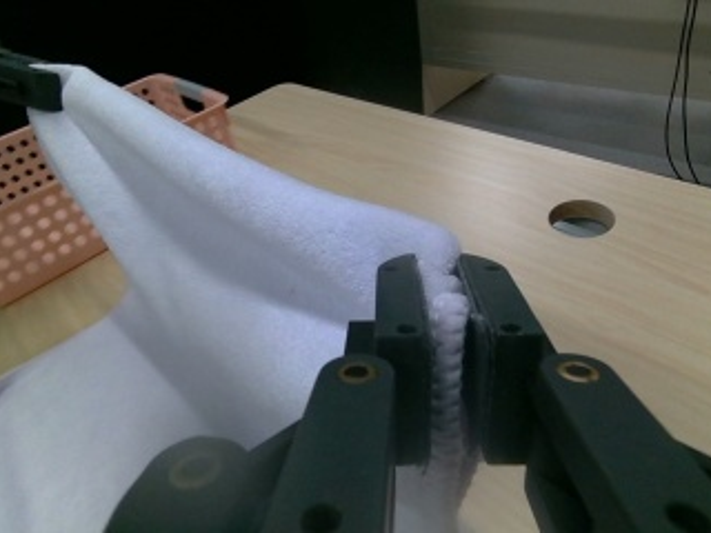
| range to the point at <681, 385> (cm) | 24.5 |
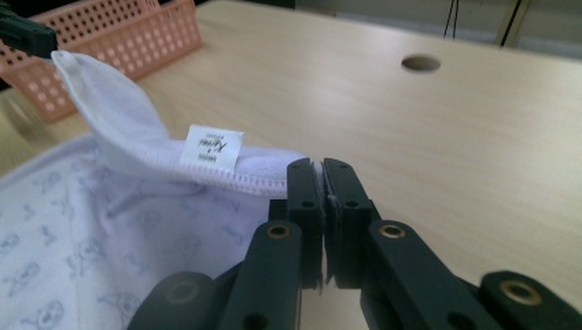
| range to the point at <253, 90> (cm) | 40.2 |
